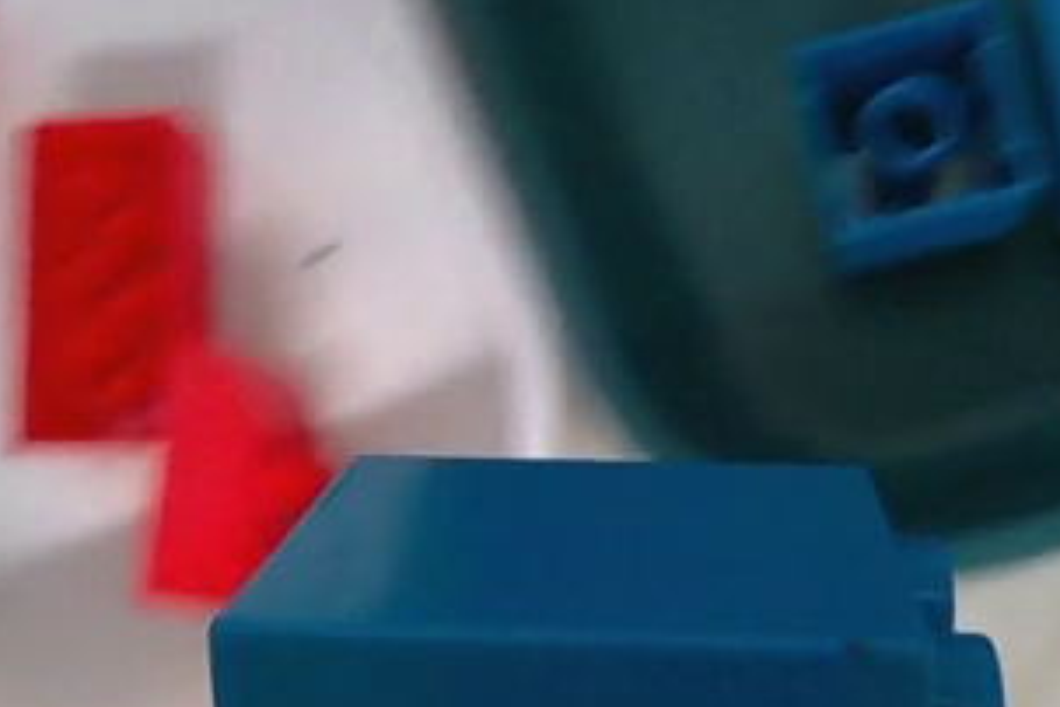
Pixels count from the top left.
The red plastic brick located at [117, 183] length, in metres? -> About 0.06 m.
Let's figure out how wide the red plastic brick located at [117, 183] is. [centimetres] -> About 3 cm.
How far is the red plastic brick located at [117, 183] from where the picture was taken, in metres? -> About 0.26 m.
